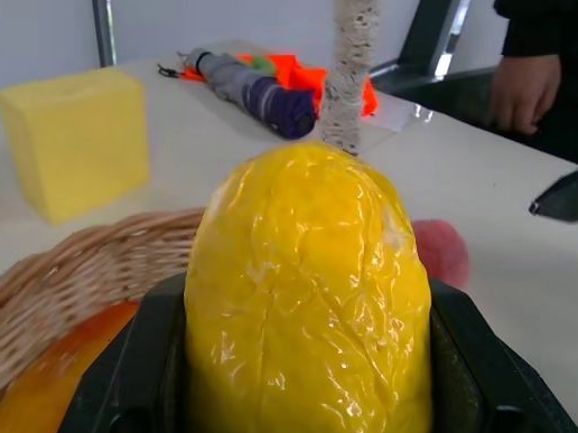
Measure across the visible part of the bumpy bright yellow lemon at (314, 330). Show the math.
True size ≈ 3.9 cm
Edge pixels: (188, 332), (428, 329)
Apparent size = √((428 - 188)² + (332 - 329)²) = 240 px
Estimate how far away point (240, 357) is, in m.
0.065
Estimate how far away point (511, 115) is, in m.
0.686
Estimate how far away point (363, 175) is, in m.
0.079
